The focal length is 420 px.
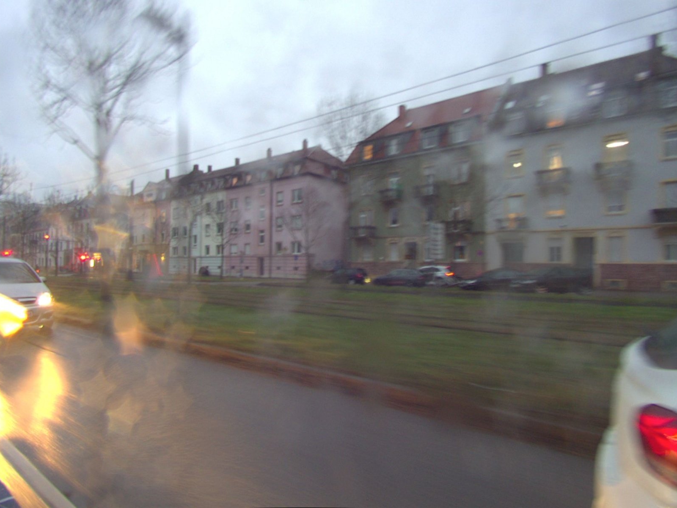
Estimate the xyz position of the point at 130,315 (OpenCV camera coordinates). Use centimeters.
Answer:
(-509, 146, 994)

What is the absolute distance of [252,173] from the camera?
55951 millimetres

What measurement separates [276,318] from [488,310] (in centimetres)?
756

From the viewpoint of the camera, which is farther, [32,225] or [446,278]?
[32,225]

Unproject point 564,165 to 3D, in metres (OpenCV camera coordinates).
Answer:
(17.21, -6.58, 33.71)

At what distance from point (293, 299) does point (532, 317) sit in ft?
28.4

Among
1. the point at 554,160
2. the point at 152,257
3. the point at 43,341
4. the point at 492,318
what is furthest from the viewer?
the point at 152,257

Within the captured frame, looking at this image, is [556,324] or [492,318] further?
[492,318]

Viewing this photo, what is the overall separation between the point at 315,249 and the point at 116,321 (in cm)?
4151

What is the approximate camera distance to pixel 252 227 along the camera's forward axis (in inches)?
2177

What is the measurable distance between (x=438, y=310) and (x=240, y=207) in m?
47.5

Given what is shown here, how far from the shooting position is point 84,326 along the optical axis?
9.29 m

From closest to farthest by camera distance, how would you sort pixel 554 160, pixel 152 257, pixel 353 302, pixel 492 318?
pixel 492 318 → pixel 353 302 → pixel 554 160 → pixel 152 257

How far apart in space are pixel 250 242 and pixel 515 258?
32.7 metres

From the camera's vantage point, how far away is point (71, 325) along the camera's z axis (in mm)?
9505

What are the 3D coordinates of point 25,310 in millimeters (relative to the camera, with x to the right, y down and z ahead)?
(-6894, 1212, 8808)

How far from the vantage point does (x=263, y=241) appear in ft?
177

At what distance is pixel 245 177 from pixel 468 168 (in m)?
30.9

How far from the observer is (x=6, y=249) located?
28.3 feet

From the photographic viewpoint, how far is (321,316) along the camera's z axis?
36.4ft

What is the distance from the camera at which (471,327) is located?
9435 mm

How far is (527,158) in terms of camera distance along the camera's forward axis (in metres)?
35.3

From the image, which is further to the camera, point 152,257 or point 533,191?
point 152,257
